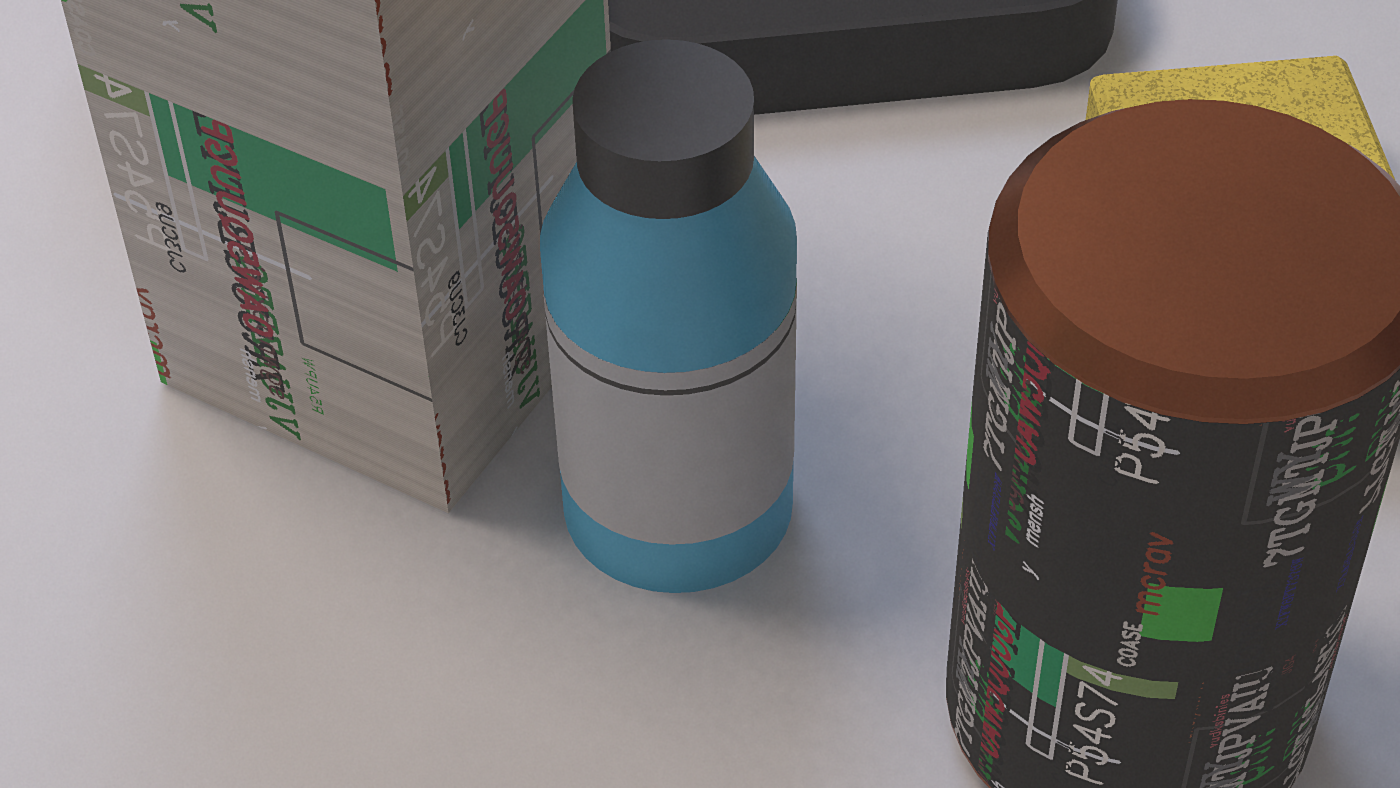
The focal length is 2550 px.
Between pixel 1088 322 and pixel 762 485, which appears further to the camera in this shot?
pixel 762 485

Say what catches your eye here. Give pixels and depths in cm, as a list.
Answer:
- bottle [671,323]: 42.9 cm

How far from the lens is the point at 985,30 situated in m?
0.562

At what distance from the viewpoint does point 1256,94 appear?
534 millimetres

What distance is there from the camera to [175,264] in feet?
1.595

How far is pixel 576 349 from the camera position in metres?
0.442

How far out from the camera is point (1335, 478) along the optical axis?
0.370m

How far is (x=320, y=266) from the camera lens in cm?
46.0

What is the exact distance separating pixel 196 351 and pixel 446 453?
0.191ft

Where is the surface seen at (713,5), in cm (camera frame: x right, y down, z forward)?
(0.3, -9.1, 59.3)

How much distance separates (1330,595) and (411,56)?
0.171 metres

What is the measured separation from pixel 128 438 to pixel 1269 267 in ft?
0.805

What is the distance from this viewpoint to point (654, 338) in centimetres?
43.1

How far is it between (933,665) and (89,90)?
0.612ft

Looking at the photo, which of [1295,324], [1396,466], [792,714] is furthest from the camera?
[1396,466]

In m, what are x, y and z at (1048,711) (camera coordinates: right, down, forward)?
(0.057, 0.052, 0.418)

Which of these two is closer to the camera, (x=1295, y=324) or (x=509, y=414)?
(x=1295, y=324)

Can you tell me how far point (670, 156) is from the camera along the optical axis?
411 mm
